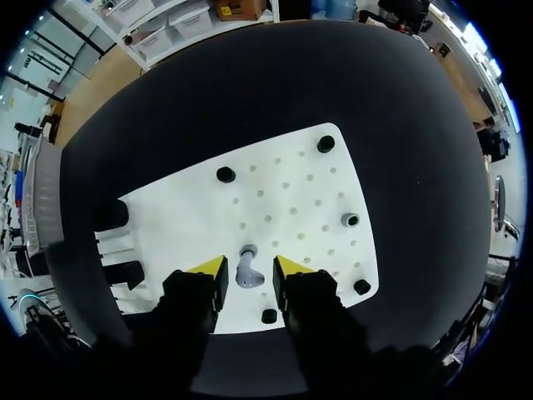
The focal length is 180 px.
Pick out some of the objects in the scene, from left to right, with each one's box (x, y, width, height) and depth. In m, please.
white perforated board: [102, 123, 277, 210]; 0.129 m
black cylindrical knob: [217, 167, 19, 16]; 0.126 m
gray plastic part: [236, 245, 29, 43]; 0.096 m
black cylindrical knob: [262, 309, 15, 15]; 0.116 m
black cylindrical knob: [317, 136, 18, 17]; 0.119 m
gray plastic part: [341, 212, 18, 16]; 0.117 m
black cylindrical knob: [353, 279, 18, 16]; 0.108 m

